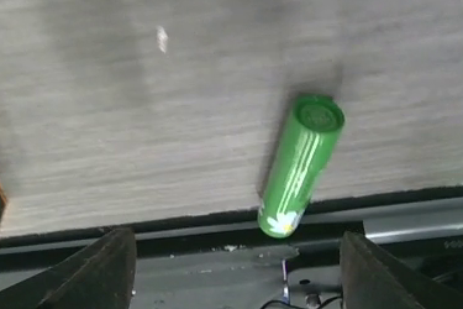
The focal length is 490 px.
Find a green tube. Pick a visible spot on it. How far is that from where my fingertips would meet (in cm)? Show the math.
Where the fingertips would meet: at (235, 241), depth ≈ 14.9 cm
Green tube: at (315, 120), depth ≈ 16.5 cm
Ahead = object depth - fingertip depth = 16.5 - 14.9 = 1.6 cm
Right of the fingertips ≈ 2.7 cm
Down from the fingertips ≈ -3.9 cm
Straight-line distance = √(ahead² + right² + down²) = √(1.6² + 2.7² + (-3.9)²) = 5.0 cm
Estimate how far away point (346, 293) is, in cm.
14.2
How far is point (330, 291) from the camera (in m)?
0.286
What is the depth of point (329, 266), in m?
0.262
